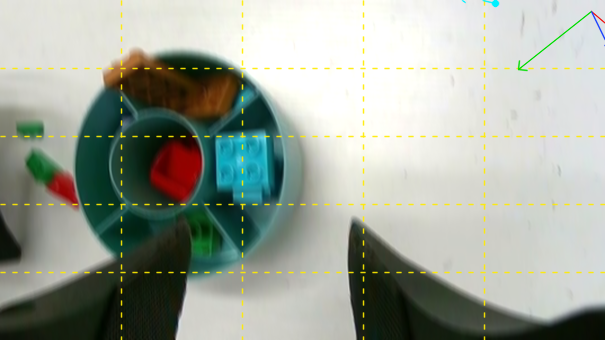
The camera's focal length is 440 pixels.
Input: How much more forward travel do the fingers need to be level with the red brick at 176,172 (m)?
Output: About 0.111 meters.
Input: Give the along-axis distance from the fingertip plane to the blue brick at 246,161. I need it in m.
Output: About 0.091 meters.
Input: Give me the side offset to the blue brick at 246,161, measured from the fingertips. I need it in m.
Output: Left 0.018 meters.
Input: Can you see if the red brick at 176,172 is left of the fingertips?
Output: Yep.
